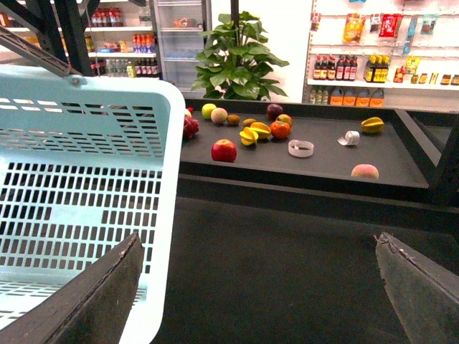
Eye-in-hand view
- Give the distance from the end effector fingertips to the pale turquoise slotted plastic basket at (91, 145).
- It's 42.1 cm.
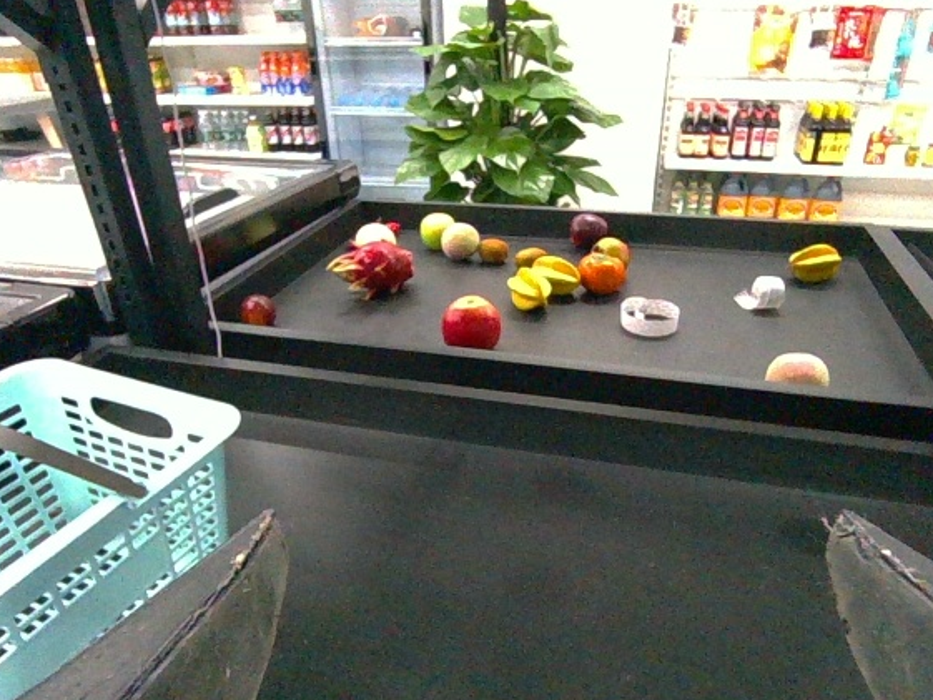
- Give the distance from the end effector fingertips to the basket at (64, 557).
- It's 44.0 cm.
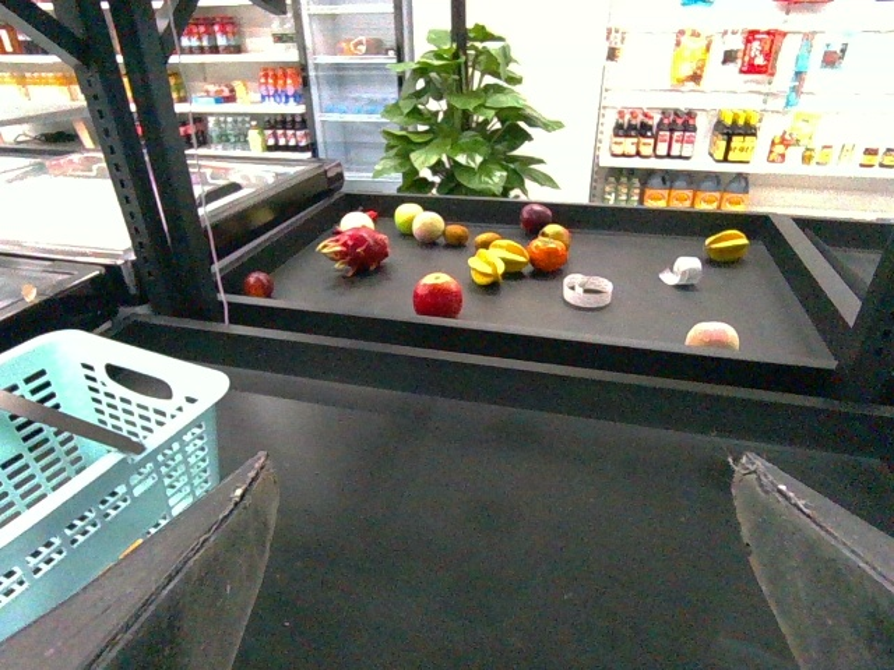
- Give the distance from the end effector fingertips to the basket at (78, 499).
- It's 44.1 cm.
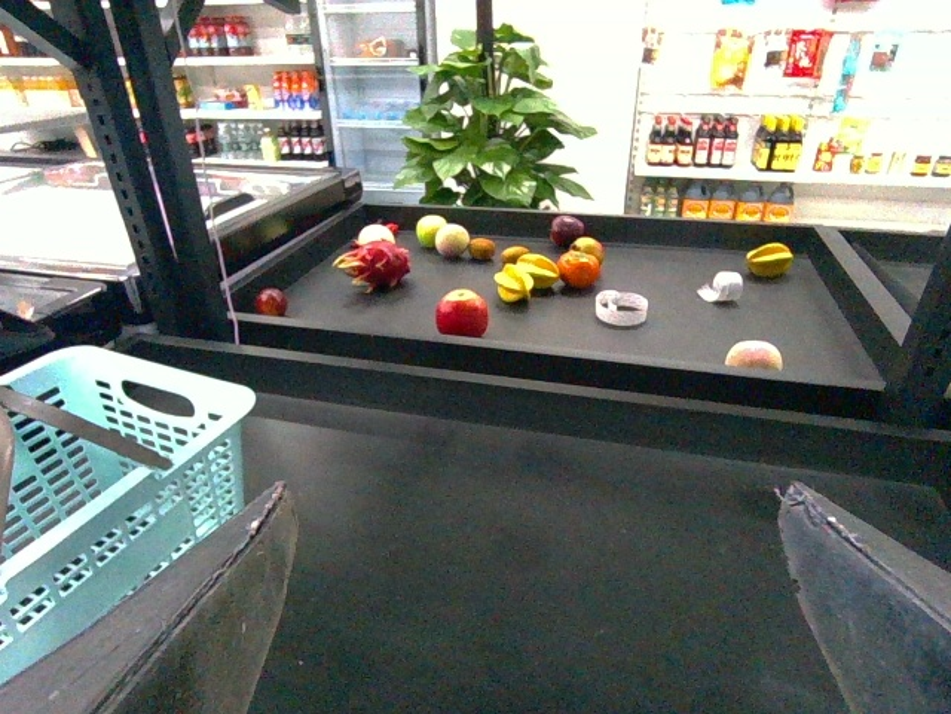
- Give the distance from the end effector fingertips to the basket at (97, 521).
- It's 44.2 cm.
